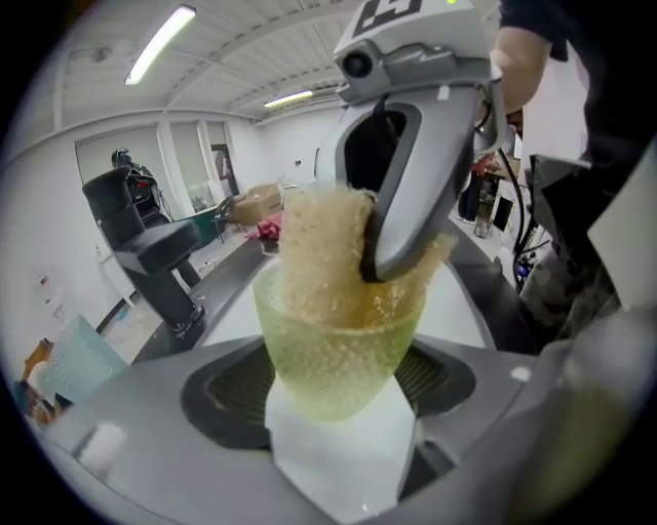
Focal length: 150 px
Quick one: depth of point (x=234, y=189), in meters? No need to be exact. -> 3.74 meters
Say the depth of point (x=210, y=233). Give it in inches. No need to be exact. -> 93 inches
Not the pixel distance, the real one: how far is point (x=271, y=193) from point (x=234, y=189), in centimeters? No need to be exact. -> 190 centimeters
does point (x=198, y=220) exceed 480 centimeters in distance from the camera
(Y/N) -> N
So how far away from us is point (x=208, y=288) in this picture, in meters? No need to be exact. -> 0.20 meters
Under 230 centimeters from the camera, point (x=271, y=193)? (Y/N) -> N
